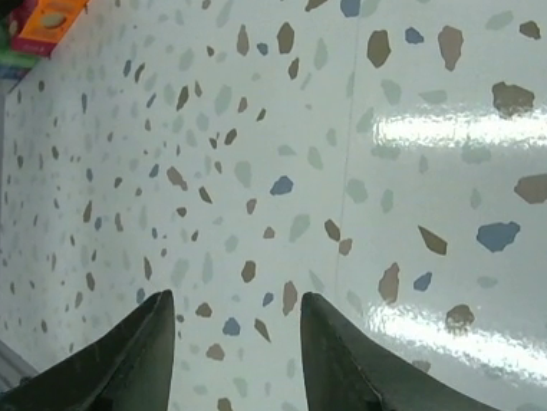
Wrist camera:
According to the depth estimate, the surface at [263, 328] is 0.349 m from the camera.
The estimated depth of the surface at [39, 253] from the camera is 0.631 m.
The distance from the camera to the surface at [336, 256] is 0.309 m.
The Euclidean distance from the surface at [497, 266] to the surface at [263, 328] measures 0.155 m.
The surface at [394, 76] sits 0.286 m from the camera.
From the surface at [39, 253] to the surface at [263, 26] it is 0.413 m.
